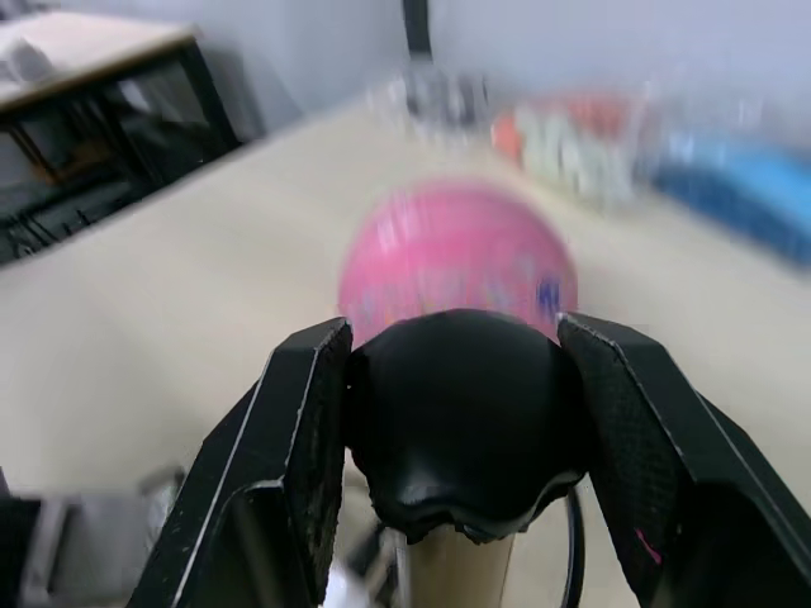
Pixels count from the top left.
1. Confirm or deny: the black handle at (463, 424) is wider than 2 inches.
No.
